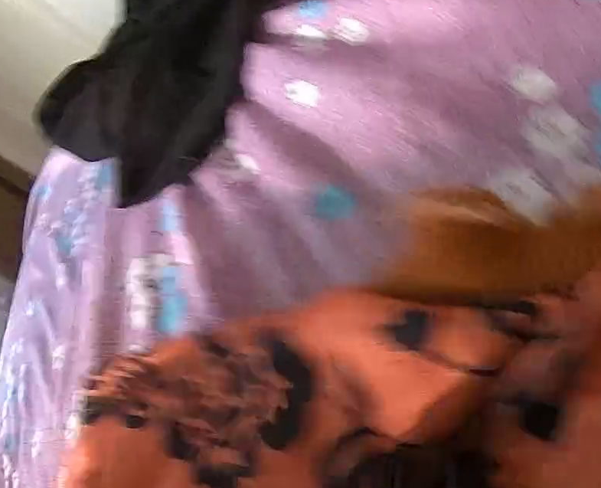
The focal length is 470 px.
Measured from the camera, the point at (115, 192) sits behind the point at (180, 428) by 22 cm.
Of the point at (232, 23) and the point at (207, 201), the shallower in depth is the point at (207, 201).
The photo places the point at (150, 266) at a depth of 31 cm.
